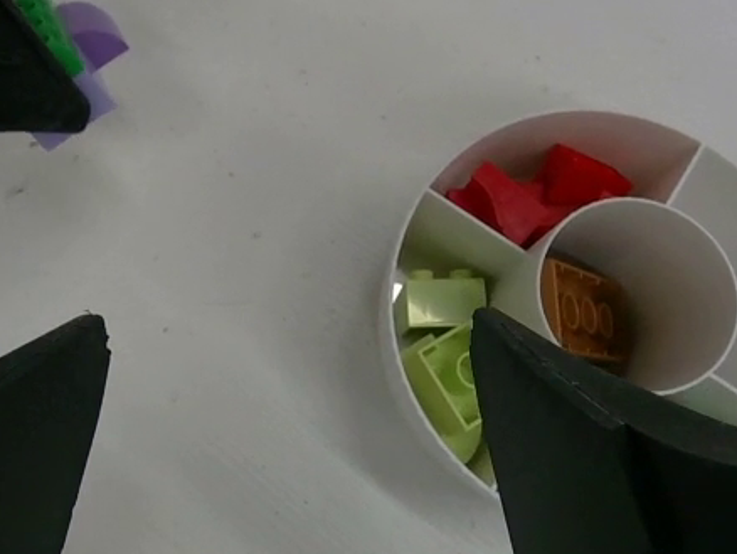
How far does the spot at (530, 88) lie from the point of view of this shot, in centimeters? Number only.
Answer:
35
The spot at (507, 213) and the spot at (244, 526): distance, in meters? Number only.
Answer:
0.18
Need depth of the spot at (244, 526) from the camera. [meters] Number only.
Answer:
0.30
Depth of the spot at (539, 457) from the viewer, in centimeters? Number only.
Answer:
11
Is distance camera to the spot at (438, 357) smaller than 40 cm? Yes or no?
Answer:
Yes
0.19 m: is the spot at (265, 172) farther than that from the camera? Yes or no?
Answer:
Yes
